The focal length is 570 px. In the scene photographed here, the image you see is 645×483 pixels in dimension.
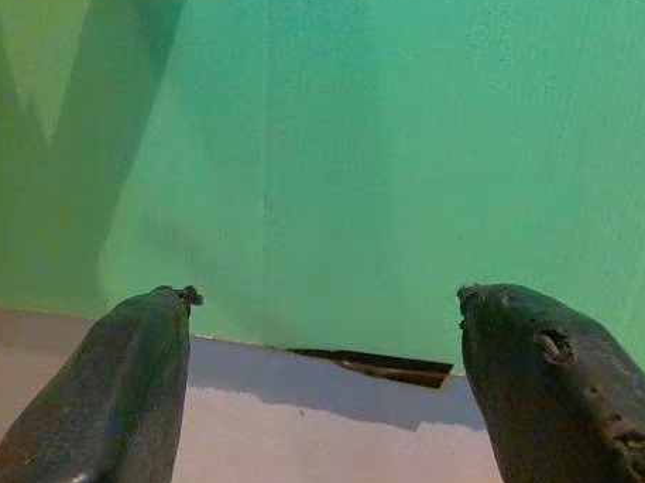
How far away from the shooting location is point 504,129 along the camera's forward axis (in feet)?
0.76

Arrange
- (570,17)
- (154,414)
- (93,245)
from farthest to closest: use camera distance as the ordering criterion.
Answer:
(93,245), (570,17), (154,414)

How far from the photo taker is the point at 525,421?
7.6 centimetres

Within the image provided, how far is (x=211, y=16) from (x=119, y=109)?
0.193ft

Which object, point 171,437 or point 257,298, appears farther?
point 257,298

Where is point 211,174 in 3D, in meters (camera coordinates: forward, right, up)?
(0.258, -0.051, 0.031)

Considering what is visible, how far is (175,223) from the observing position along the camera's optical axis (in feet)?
0.88

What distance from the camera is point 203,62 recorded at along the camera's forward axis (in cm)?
23.9

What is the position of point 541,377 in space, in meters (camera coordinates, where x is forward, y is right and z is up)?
(0.073, 0.027, -0.017)

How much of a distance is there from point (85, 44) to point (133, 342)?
208mm

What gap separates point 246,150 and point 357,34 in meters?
0.07

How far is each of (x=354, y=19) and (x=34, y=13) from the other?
0.14m

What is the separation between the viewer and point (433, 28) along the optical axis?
0.22 m

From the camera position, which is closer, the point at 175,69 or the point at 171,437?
the point at 171,437

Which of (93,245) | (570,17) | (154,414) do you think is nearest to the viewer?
(154,414)

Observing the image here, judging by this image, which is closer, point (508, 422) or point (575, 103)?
point (508, 422)

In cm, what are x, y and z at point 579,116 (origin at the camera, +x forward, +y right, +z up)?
(22.7, 9.9, 4.8)

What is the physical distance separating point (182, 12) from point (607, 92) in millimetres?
169

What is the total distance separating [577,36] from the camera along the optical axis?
8.54 inches

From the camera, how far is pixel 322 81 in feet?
0.77

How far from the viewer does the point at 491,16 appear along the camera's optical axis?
0.22 metres

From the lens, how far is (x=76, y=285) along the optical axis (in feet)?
0.95

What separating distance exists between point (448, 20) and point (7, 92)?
19.4cm
